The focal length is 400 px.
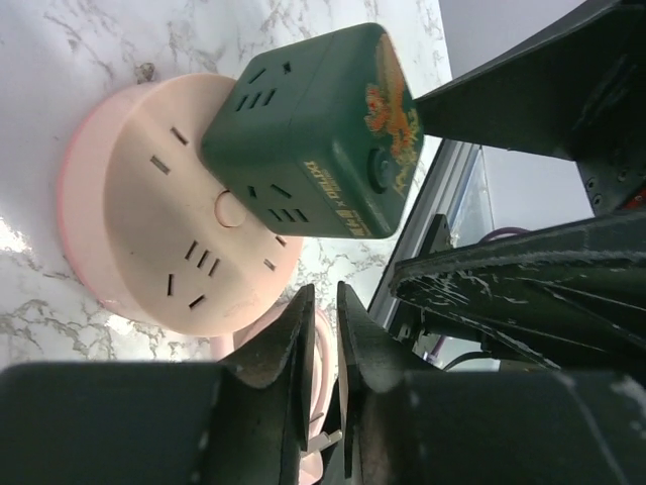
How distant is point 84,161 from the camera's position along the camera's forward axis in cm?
12.4

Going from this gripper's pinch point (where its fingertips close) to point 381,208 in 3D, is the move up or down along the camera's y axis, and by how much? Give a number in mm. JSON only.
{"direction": "up", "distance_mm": 30}

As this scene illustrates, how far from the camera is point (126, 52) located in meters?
0.14

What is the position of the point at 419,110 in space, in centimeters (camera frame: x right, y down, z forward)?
(3.9, -5.7, 16.8)

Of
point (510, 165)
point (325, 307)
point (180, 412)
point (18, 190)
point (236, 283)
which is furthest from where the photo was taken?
point (510, 165)

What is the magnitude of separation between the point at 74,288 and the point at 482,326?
0.14 metres

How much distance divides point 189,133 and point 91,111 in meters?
0.04

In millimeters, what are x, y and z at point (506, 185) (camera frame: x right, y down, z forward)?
(283, -94, 629)

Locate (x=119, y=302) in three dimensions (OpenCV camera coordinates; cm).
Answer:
(-7.1, 2.0, 13.3)

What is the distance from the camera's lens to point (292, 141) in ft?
0.38

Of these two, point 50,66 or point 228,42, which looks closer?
point 50,66

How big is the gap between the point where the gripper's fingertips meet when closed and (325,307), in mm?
125

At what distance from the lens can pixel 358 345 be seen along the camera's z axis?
0.09 meters

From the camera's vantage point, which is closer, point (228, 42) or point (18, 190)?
point (18, 190)

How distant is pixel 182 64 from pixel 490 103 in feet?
0.42

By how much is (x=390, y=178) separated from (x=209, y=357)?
0.12 metres

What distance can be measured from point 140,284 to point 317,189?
64 mm

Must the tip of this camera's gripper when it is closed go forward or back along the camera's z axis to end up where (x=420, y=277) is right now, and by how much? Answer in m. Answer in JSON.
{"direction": "back", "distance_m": 0.043}

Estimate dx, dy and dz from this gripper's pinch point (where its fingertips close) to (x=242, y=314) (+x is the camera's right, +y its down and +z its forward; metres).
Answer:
(-0.034, 0.011, 0.015)

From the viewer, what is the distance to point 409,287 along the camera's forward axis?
0.11 meters

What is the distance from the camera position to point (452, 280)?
4.08 inches

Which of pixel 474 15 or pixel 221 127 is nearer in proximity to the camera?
pixel 221 127

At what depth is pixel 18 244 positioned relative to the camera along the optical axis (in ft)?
0.40

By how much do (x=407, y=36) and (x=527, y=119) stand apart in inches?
9.04

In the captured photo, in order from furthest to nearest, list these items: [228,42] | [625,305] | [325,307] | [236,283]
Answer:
[325,307] > [228,42] > [236,283] > [625,305]

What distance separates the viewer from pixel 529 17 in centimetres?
44.4

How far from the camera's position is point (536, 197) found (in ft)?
2.02
